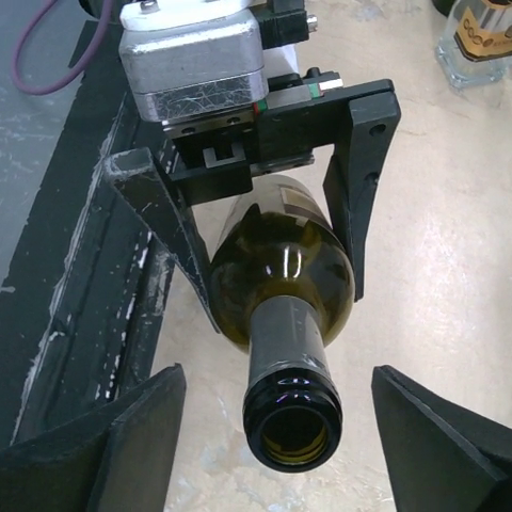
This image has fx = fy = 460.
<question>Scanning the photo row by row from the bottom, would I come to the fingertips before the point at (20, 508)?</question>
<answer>No.</answer>
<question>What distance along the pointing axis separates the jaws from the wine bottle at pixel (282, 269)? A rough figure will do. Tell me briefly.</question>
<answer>About 6 centimetres.</answer>
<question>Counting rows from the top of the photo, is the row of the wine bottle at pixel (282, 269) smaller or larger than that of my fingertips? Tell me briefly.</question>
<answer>The row number is smaller for the wine bottle at pixel (282, 269).</answer>
